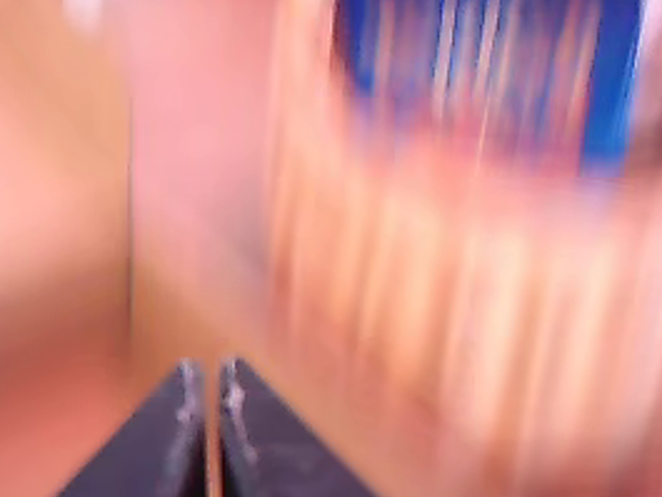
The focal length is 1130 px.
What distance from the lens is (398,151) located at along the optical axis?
0.369 metres

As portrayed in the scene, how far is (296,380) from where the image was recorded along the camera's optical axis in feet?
1.043

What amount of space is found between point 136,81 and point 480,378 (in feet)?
0.806

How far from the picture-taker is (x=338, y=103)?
0.386m

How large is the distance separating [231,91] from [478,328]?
0.707 feet

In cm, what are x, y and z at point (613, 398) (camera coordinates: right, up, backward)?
(8.9, -4.7, -38.5)

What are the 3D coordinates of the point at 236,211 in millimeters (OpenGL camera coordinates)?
(-39, 15, -469)

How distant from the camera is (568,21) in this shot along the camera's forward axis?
1.512 ft

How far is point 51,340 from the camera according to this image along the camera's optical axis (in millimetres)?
380

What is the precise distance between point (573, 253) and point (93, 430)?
16.1cm

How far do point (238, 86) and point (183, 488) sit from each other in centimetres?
44.9

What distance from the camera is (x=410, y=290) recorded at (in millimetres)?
379

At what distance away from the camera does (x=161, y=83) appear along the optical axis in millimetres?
541

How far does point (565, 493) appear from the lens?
0.377m

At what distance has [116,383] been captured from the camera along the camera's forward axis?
38.7 cm

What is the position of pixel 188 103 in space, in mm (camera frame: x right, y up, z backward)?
(-67, 68, -529)
